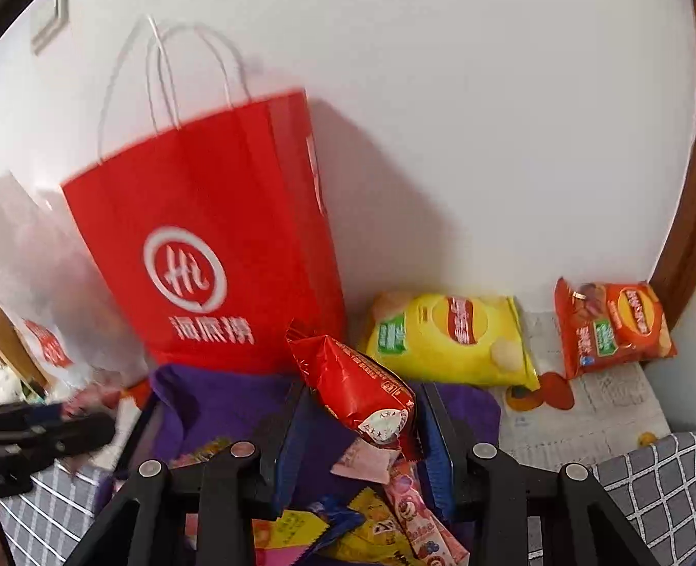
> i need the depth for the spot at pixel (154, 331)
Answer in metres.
0.294
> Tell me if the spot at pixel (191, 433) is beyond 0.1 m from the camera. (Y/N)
Y
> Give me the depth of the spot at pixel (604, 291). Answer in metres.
0.296
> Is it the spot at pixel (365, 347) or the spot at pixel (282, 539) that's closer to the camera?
spot at pixel (282, 539)
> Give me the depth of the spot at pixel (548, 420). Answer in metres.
0.243
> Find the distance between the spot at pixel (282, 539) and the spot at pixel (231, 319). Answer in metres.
0.183
